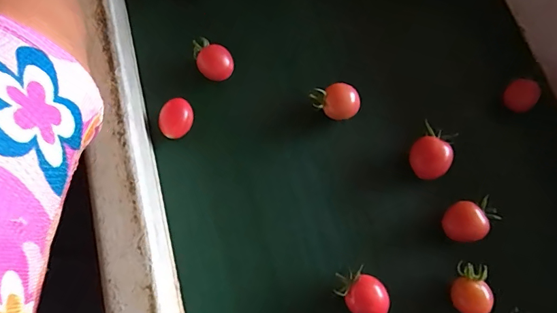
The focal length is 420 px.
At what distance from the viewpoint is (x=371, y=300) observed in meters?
0.265

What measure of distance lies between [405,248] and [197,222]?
0.148 m

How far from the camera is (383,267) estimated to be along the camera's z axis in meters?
0.300

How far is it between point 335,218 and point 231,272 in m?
0.082

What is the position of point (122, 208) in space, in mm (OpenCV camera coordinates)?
(-93, 31, 247)

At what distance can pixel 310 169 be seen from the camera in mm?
316

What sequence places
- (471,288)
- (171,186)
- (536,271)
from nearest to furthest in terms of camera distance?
(471,288) → (171,186) → (536,271)

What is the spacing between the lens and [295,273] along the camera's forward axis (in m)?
0.294

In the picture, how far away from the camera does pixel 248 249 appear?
0.976 ft

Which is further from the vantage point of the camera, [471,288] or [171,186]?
[171,186]

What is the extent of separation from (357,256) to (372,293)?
0.117ft

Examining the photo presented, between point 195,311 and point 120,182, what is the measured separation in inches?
4.01

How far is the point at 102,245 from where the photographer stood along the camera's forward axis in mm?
239

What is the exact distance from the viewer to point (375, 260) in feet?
0.985

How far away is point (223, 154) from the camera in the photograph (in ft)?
1.056

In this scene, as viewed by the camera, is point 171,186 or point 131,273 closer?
point 131,273

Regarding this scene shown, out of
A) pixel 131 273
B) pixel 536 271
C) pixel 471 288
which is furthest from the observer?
pixel 536 271

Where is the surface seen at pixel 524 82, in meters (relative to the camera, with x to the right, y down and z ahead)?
(0.177, -0.053, 0.319)

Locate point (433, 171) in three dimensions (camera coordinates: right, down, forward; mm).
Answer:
(105, 11, 298)

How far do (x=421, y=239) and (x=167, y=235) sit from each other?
17.9cm

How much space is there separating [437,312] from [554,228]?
0.154 meters

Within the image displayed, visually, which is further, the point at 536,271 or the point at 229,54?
the point at 536,271

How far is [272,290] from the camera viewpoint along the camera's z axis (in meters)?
0.289
